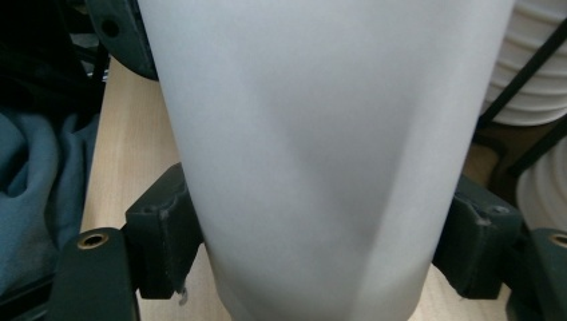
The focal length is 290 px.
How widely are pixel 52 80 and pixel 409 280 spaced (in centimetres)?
31.2

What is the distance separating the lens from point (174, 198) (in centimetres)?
7.1

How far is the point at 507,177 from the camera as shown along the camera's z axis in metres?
0.173

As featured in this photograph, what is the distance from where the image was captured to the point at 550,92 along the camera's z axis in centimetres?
15.9

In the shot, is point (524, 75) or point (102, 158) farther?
point (102, 158)

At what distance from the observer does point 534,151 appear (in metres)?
0.155

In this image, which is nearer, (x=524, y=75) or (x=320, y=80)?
(x=320, y=80)

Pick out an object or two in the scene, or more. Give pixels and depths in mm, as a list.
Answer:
- cup wall [321, 166]: 48 mm

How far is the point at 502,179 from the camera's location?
0.567 feet

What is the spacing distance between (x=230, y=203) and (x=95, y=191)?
0.197 m

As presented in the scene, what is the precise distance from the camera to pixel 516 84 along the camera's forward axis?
158 mm

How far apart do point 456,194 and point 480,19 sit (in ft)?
0.157

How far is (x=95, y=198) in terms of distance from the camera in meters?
0.206

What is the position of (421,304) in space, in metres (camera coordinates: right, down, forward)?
(0.074, 0.077, 0.154)

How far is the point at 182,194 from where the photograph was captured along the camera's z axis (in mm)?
74

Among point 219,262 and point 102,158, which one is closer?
point 219,262

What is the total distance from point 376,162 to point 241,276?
0.138 feet

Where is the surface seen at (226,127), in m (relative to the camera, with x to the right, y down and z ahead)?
(-0.009, -0.005, 0.049)
